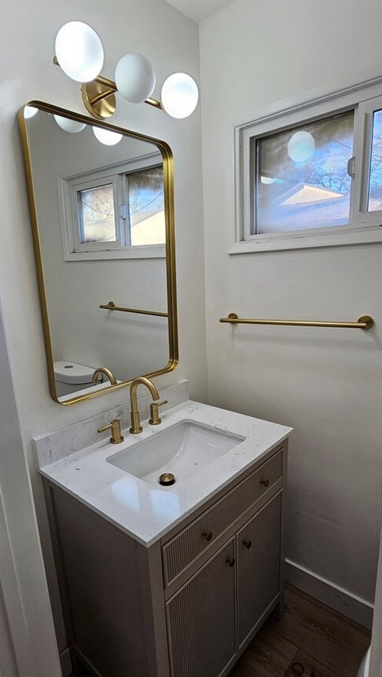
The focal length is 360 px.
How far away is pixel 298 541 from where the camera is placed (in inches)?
62.6

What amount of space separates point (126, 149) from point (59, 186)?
0.32m

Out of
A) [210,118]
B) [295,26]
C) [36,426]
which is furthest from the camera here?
[210,118]

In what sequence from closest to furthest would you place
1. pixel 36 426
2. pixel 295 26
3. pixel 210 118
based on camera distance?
pixel 36 426 < pixel 295 26 < pixel 210 118

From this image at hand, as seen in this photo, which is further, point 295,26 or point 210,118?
point 210,118

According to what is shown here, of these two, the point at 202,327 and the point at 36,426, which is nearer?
the point at 36,426

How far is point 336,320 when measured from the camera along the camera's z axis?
136 centimetres

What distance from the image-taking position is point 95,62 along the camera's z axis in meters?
0.99

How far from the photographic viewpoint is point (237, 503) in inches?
44.1

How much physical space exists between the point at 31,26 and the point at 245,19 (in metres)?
0.82

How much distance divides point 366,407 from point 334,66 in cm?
117

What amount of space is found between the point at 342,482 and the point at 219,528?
25.2 inches

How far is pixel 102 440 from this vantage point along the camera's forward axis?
4.19 ft

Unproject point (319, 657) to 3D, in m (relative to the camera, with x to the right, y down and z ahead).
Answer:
(0.48, 1.20, 1.32)

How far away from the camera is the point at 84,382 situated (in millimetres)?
1246

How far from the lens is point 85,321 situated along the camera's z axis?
124cm

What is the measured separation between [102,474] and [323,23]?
163cm

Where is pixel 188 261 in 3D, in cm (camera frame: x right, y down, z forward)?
(-1, -33, 161)

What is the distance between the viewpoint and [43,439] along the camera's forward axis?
1.11 metres

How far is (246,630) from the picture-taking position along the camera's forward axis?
1258mm

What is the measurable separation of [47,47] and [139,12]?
448mm

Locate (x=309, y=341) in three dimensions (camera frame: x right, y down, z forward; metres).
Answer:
(0.46, 0.01, 1.45)
